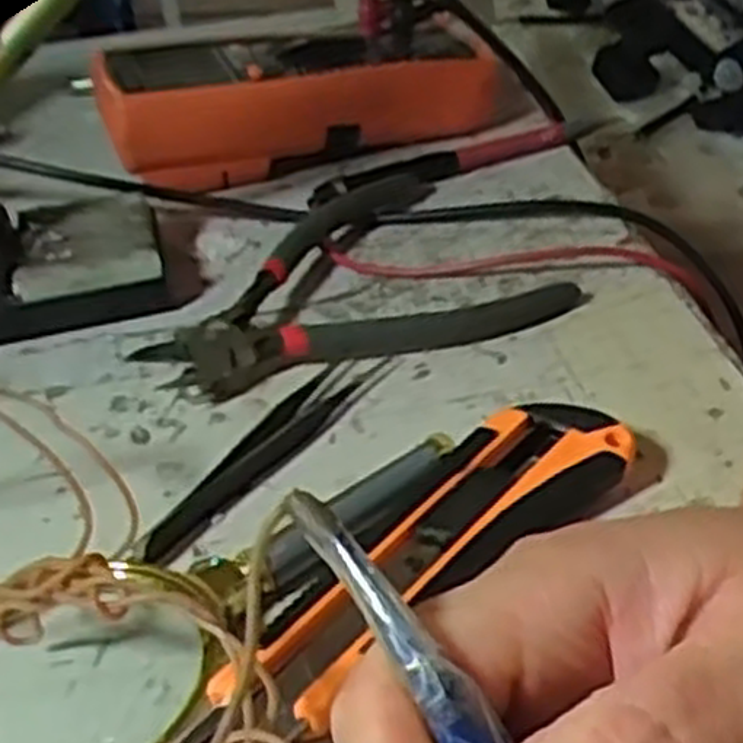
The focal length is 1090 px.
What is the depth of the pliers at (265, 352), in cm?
41.0
